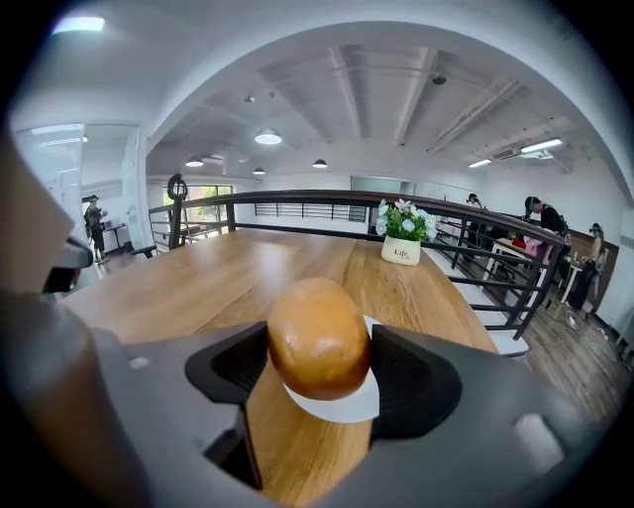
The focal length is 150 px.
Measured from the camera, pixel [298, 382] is 2.5 in away.
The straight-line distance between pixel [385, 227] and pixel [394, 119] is 217.9 in.
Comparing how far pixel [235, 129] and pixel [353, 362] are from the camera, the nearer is pixel [353, 362].
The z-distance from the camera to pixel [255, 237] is 26.6 in.
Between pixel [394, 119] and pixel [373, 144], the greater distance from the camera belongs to pixel [373, 144].
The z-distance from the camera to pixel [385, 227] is 16.0 in.
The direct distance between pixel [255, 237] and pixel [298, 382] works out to 27.1 in.
